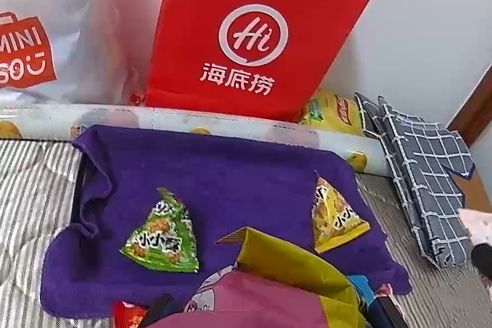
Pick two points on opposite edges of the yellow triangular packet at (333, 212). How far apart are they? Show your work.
True span ≈ 5.2 cm
Endpoints: (313, 232), (346, 201)
Span in pixels = √((346 - 313)² + (232 - 201)²) = 45 px
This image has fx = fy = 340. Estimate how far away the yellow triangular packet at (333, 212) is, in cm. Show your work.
Depth = focal length · true span / span in pixels = 340 · 5.2 / 45 = 39.3 cm
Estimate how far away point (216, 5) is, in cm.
32.4
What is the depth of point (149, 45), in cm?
43.3
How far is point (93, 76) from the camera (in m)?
0.33
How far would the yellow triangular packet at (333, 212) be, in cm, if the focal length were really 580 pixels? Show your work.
Depth = focal length · true span / span in pixels = 580 · 5.2 / 45 = 67.0 cm
